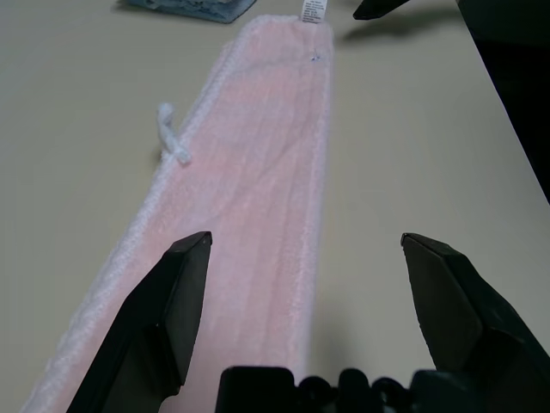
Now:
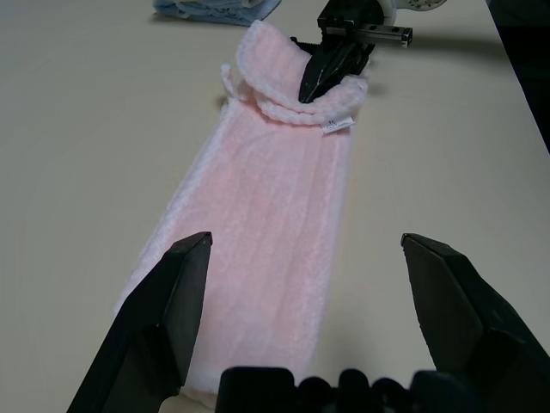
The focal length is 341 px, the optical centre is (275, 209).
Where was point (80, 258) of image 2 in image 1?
[28, 292]
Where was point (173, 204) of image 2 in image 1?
[143, 225]
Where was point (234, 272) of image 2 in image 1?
[217, 308]
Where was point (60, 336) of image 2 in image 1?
out of view
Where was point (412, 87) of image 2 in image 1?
[399, 98]
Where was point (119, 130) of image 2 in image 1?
[78, 134]
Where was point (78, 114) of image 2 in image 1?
[27, 112]
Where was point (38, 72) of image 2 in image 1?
out of view
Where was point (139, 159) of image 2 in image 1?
[102, 169]
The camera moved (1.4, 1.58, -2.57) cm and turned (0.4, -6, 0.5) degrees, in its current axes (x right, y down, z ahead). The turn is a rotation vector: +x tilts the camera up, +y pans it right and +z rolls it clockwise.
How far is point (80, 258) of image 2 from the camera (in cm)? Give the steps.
In image 1: (28, 292)
Lens distortion: small
With the camera's turn undone = (28, 292) rotated by (-0.4, 6, -0.5) degrees = (79, 291)
Disparity in y = 291 - 258 = 33 px
Pixels from centre = 291 - 209 = 82 px
Depth = (focal length · move down - pixels from centre · move ahead) / disparity = (341 · 1.58 - 82 · (-2.57)) / 33 = (538.78 - (-210.74)) / 33 = 749.52 / 33 = 22.7 cm
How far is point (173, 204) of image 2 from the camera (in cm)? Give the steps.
In image 1: (143, 225)
Lens distortion: small
With the camera's turn undone = (143, 225) rotated by (-0.4, 6, -0.5) degrees = (183, 228)
Disparity in y = 228 - 204 = 24 px
Pixels from centre = 228 - 209 = 19 px
Depth = (focal length · move down - pixels from centre · move ahead) / disparity = (341 · 1.58 - 19 · (-2.57)) / 24 = (538.78 - (-48.83)) / 24 = 587.61 / 24 = 24.5 cm
